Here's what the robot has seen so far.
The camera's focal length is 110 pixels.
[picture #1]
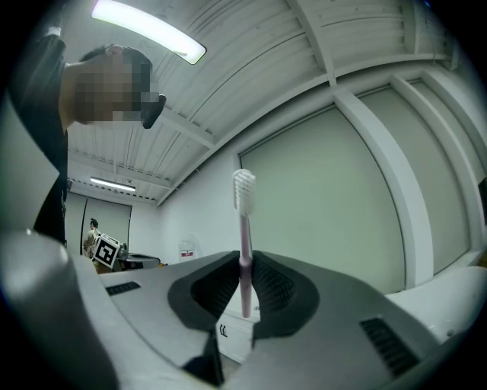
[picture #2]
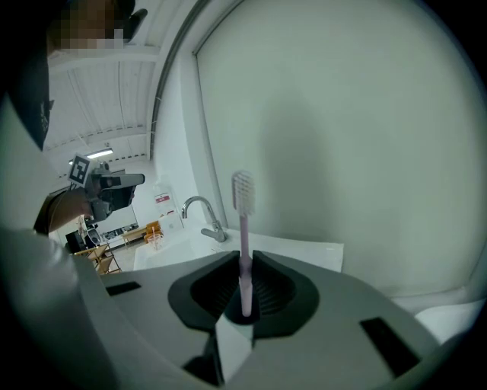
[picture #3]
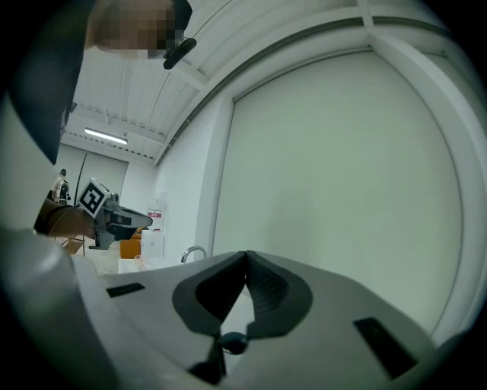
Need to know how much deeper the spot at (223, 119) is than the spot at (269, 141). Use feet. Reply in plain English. The gap is 1.1 feet.
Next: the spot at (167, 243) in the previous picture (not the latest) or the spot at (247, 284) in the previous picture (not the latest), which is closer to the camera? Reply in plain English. The spot at (247, 284) in the previous picture (not the latest) is in front.
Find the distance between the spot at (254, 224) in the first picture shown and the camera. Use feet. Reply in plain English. Estimated at 4.6 feet.
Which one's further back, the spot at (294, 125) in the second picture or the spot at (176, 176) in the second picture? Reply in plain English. I think the spot at (176, 176) in the second picture.
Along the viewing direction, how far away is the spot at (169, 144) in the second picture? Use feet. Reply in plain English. About 3.6 feet from the camera.
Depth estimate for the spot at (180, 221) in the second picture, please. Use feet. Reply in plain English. Close to 5.0 feet.
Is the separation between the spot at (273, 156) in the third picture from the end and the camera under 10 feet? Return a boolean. True
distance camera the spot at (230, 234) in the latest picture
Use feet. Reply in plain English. It's 2.6 feet away.
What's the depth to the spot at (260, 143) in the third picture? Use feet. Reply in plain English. 2.5 feet, roughly.
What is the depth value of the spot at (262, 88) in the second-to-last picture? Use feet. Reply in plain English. Its depth is about 1.4 feet.
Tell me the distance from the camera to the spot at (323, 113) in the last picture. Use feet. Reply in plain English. That's 1.7 feet.
